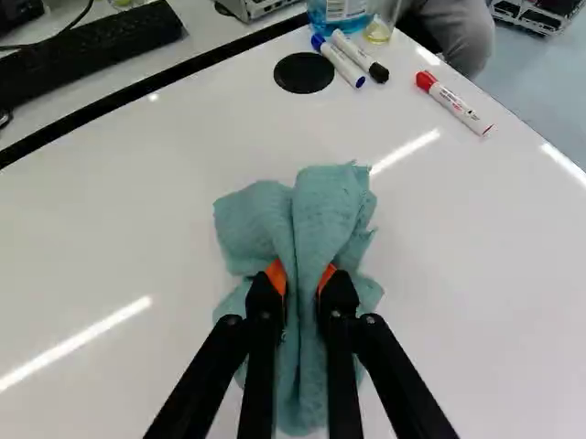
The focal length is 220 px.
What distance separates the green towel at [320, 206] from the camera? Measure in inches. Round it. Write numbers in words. five inches
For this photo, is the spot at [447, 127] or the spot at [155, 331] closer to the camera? the spot at [155, 331]
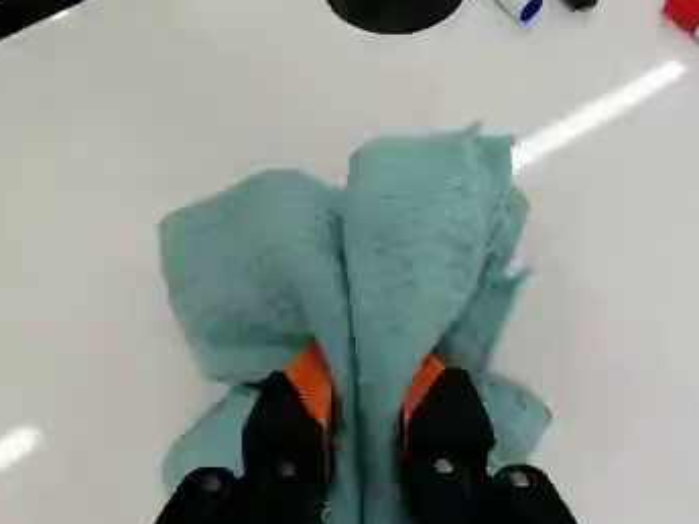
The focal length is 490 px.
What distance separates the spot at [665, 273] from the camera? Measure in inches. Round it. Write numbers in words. nine inches
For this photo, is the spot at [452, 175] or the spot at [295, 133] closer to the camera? the spot at [452, 175]
